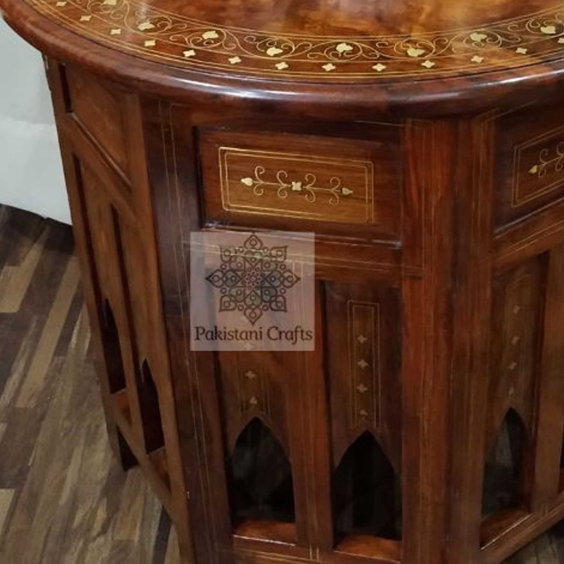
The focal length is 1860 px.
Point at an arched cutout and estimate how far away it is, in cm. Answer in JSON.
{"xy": [366, 492], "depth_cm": 182.8}
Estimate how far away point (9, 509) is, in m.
1.830
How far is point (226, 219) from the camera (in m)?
1.447
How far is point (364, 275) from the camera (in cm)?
145.0
